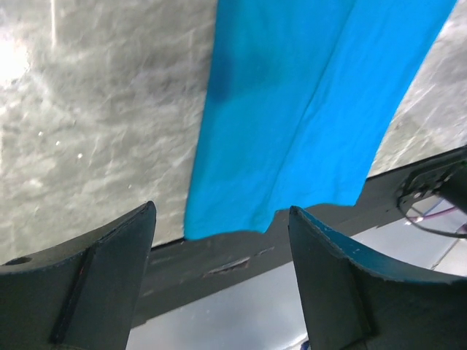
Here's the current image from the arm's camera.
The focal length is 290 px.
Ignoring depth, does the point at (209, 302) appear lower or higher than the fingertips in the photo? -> lower
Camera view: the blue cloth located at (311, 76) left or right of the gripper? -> right
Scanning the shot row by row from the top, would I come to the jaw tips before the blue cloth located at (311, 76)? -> no
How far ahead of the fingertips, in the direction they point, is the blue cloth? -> 0.127 meters
